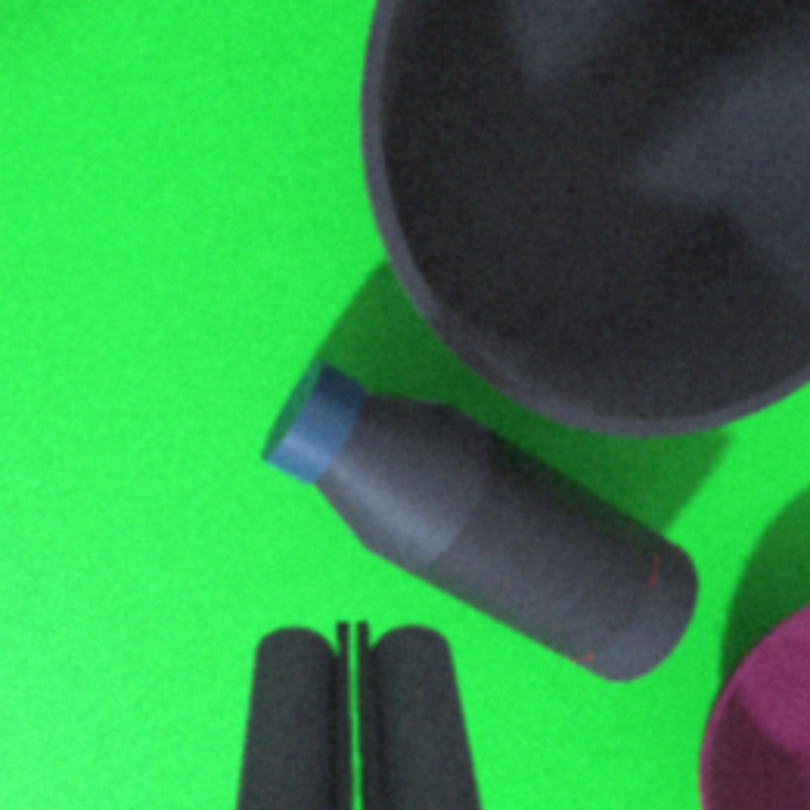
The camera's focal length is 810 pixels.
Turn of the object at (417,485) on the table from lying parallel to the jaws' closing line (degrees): 32°
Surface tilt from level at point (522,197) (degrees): 0°
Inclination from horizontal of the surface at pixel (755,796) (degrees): 44°
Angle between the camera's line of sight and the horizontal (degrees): 74°
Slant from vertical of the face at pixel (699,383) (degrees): 12°
